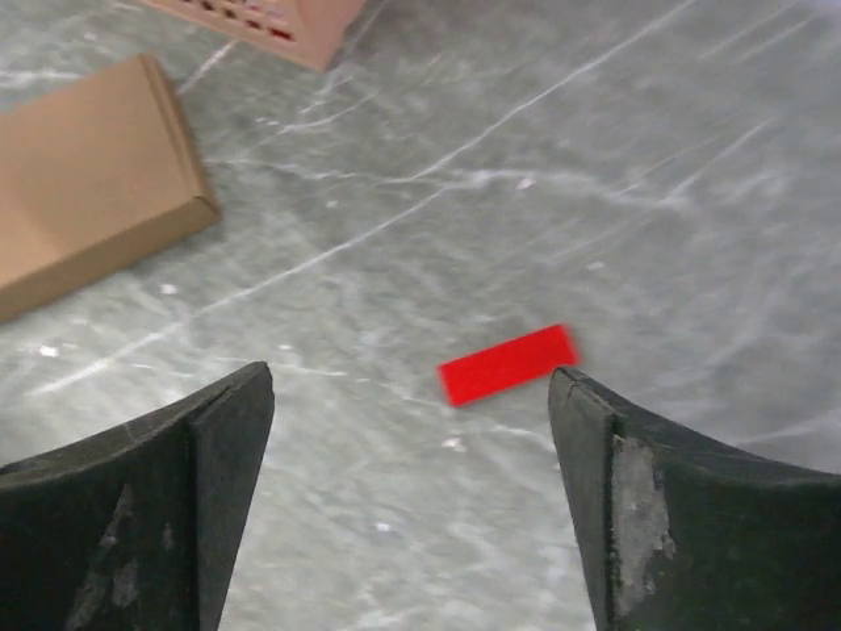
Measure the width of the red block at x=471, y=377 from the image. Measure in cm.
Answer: 2.7
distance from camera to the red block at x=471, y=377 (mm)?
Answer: 329
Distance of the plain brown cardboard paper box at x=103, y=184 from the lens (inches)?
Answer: 13.9
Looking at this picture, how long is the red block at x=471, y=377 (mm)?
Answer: 84
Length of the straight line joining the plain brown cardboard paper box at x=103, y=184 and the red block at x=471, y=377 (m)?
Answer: 0.285
